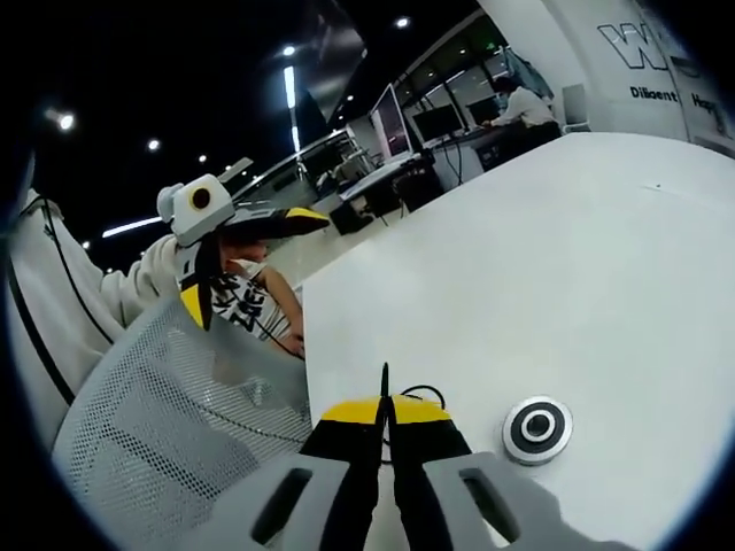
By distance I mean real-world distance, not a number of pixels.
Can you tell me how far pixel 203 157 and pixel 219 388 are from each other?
4450mm

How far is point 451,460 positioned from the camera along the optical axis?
0.05 m

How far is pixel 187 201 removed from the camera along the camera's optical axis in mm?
189

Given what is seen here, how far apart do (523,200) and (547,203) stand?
56mm

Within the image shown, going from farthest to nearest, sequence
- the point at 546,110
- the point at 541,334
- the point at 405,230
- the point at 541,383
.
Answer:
the point at 546,110, the point at 405,230, the point at 541,334, the point at 541,383

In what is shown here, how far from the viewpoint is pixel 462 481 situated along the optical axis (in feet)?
0.14

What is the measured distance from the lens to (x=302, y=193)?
481.5 cm

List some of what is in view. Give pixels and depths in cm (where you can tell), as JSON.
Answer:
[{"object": "metal wheel", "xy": [536, 428], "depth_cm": 9.0}, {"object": "thin black rubber ring", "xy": [385, 377]}]

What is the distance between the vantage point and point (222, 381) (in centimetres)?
19.1

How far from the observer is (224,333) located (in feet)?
0.78

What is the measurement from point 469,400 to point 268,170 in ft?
18.51

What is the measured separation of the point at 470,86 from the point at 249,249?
4.00 m

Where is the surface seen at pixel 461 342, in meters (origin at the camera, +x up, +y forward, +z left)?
(-0.052, 0.195, -0.071)

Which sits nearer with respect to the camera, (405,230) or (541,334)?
(541,334)

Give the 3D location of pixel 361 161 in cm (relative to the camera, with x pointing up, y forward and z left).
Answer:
(206.2, 377.9, 28.5)

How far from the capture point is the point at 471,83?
2496 millimetres

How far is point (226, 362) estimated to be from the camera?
21.3 cm

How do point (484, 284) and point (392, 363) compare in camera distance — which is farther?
point (484, 284)
